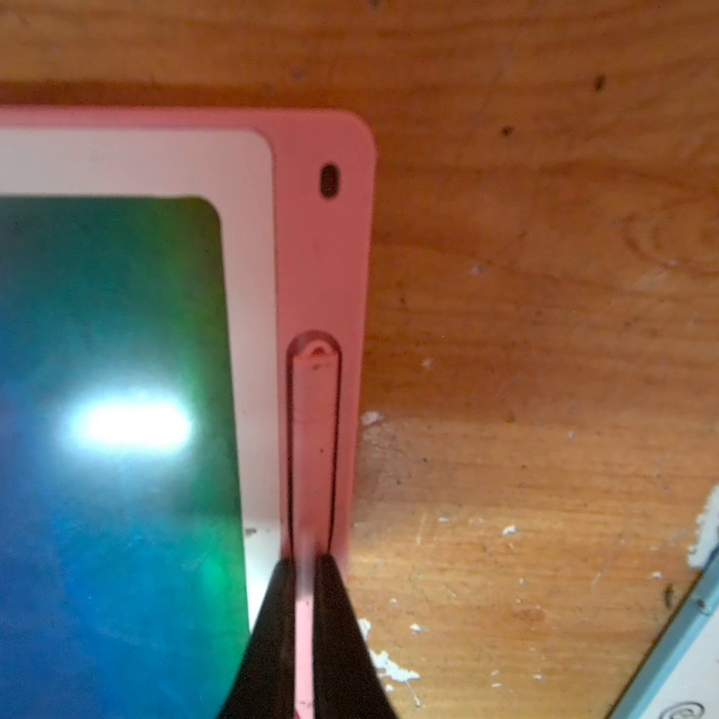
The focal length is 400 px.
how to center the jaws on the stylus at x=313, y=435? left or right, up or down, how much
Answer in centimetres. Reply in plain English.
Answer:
To face the stylus at x=313, y=435 head-on, the hand should translate 0 cm to the right and 4 cm up.
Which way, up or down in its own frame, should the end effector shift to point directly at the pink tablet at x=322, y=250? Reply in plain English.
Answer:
To aim directly at the pink tablet at x=322, y=250, the end effector must shift, in its own frame, up.
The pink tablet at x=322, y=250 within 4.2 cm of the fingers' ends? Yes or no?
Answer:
no
